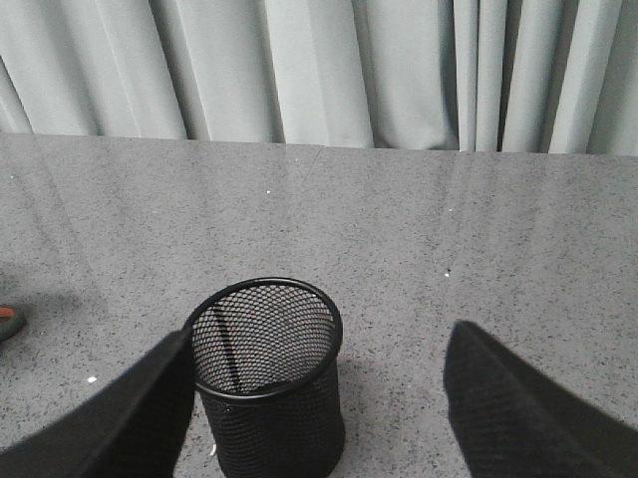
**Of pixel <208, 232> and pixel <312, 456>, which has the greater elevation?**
pixel <312, 456>

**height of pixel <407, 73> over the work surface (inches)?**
3.5 inches

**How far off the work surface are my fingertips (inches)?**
7.8 inches

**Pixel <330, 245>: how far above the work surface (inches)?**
0.0 inches

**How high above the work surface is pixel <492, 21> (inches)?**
6.1 inches

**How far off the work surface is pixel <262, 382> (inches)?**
0.6 inches

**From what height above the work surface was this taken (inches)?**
11.4 inches

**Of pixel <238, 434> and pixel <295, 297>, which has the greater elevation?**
pixel <295, 297>

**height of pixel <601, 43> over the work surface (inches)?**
5.0 inches

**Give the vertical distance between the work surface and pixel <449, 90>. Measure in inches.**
2.6 inches

